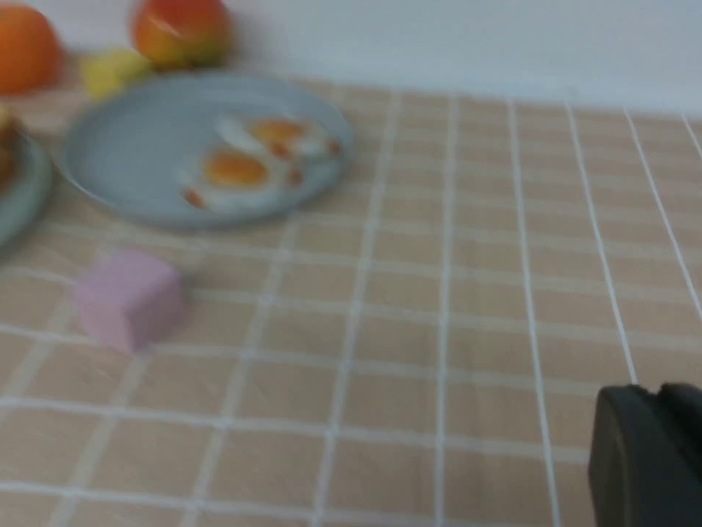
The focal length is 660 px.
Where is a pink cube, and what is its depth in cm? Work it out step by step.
Position in the image: (127, 293)
Edges: (85, 329), (176, 269)
Apparent size = √((176 - 85)² + (329 - 269)²) = 109 px
Real size ≈ 5.3 cm
Depth = focal length × real size / apparent size = 660 × 5.3 / 109 = 32.1 cm
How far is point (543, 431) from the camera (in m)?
0.300
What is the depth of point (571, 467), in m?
0.286
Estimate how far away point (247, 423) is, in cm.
29.1
